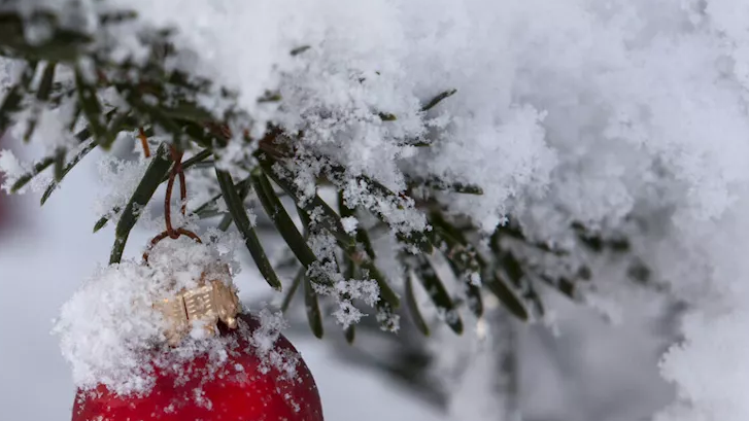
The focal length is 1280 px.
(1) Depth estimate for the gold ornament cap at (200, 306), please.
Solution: about 20.5 cm
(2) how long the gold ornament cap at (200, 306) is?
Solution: about 1.3 cm
